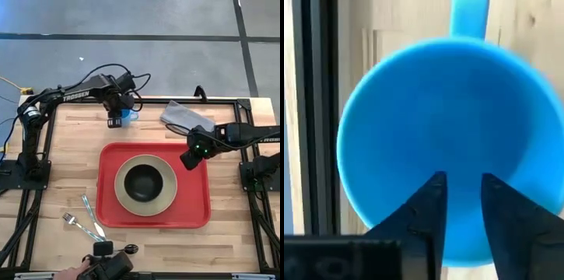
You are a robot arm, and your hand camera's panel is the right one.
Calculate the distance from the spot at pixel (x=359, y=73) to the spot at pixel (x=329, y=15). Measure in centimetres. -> 4.3
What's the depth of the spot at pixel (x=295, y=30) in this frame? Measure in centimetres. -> 17.7
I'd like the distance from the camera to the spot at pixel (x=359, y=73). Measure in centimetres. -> 18.7
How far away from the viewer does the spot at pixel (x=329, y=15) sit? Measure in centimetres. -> 17.8
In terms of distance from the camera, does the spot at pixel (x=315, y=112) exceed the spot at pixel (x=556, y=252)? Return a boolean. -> True
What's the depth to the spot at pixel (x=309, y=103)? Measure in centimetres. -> 19.2
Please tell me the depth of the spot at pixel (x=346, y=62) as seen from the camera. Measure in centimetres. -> 18.7
